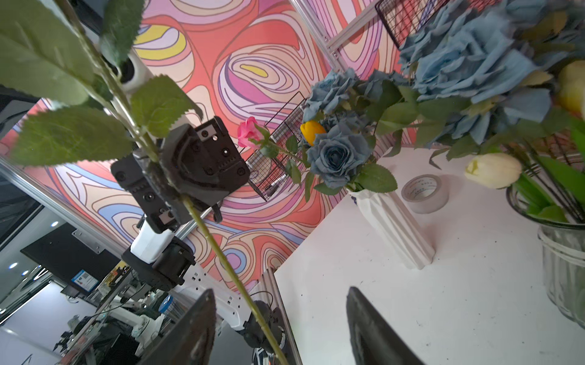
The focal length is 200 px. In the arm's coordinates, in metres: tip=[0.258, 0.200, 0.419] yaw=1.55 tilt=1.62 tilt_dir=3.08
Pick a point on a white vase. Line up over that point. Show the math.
White vase: at (384, 210)
Spot straight below the gripper: below the picture
Gap right in the picture: about 0.085 m
Gap up in the picture: about 0.296 m
Picture right, in the arm's axes = (cos(yaw), sin(yaw)) = (cos(1.55), sin(1.55)) = (0.021, 1.000)
Picture up, in the arm's axes = (-sin(yaw), cos(yaw)) = (-1.000, 0.021)
Move = gap right * picture right + gap up * picture up = 0.085 * (0.021, 1.000) + 0.296 * (-1.000, 0.021) = (-0.294, 0.091) m
Goal = tip + move = (0.258, 0.200) + (-0.294, 0.091) = (-0.036, 0.291) m
Distance to move = sqrt((-0.294)^2 + 0.091^2) = 0.308 m
Lined up already (within 0.02 m)? 0.308 >= 0.02, so no
